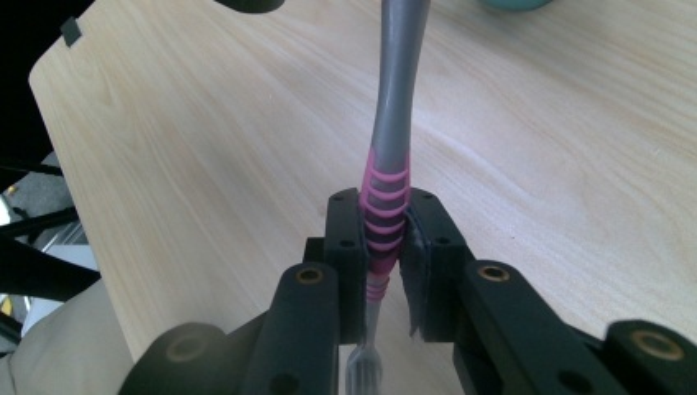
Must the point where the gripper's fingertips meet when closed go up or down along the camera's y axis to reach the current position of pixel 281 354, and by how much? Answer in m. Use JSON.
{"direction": "down", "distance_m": 0.016}

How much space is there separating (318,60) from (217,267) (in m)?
0.154

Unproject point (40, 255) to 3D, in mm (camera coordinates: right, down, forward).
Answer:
(-382, 73, 440)

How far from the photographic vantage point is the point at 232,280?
215mm

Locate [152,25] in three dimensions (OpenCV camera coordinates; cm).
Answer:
(-18.8, -16.5, 34.1)

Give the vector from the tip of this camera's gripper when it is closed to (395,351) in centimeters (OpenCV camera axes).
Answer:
(1.4, 6.7, 5.8)

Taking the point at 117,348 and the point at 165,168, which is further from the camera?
the point at 117,348

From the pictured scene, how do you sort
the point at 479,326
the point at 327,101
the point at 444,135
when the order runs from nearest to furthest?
the point at 479,326 < the point at 444,135 < the point at 327,101

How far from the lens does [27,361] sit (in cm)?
32.2

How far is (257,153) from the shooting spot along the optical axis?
24.0cm

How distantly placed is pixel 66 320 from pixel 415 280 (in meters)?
0.393

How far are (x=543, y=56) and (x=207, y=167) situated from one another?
220 millimetres

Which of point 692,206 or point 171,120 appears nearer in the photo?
point 692,206

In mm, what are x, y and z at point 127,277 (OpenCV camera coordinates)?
(-152, 55, 245)

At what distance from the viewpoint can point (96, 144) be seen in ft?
1.011

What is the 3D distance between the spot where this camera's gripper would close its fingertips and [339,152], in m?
0.111

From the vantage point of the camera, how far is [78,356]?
31.3cm

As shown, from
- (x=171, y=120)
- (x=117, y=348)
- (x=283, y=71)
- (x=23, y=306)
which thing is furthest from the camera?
(x=23, y=306)

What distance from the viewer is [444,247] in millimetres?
73

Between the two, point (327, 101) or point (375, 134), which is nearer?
point (375, 134)

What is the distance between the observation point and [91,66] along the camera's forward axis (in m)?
0.356

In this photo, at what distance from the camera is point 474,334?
0.068m

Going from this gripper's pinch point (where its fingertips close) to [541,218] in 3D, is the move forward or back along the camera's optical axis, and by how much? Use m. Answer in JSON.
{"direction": "forward", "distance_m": 0.054}

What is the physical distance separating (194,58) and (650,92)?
1.015 feet

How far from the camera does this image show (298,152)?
22.8cm

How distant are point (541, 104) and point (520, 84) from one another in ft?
0.054

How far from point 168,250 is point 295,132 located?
0.117 meters
